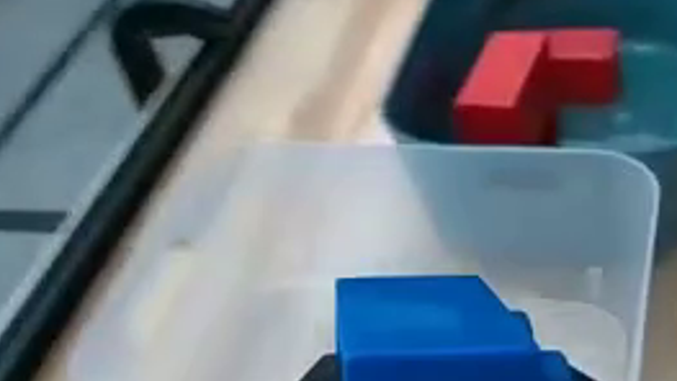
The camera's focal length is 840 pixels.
Prompt: Tell me the distance from the camera to the surface at (438, 78). Use metres. Answer in JSON.
Response: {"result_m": 0.43}

Prompt: Work out how far the surface at (24, 45) is from the camera's viewpoint. Use metres. Answer in JSON.
Response: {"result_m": 2.81}

Prompt: How far do you reckon the surface at (114, 374) is from the surface at (611, 93)? Use metres. Answer in JSON.
Response: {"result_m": 0.30}

Prompt: Less than 0.4 metres between the lens and the surface at (114, 374)? Answer in JSON.
Response: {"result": true}

Prompt: Say the depth of the surface at (50, 104). Use metres. Answer in JSON.
Response: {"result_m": 2.47}

Prompt: Is the surface at (37, 24) more than 2.1 metres from where the picture was taken? Answer in JSON.
Response: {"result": true}

